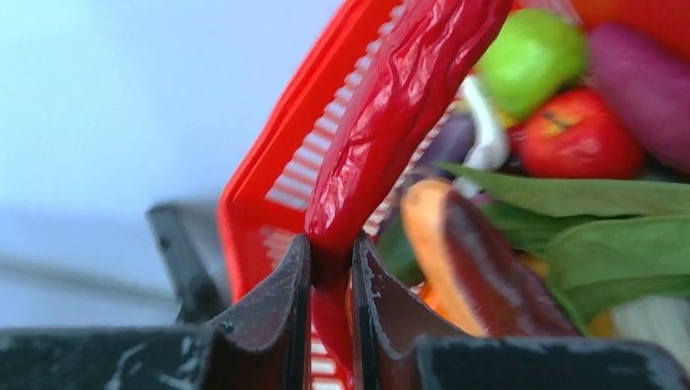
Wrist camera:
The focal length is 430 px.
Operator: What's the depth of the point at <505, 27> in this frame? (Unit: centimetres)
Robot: About 31.1 cm.
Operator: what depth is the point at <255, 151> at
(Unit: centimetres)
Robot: About 37.1 cm.
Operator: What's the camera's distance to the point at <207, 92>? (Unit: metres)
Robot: About 0.565 m.
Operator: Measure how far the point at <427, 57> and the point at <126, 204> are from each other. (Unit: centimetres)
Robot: About 75.8 cm.
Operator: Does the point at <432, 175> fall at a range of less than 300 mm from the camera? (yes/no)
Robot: No.
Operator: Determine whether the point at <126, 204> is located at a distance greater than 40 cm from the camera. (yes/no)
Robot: Yes.
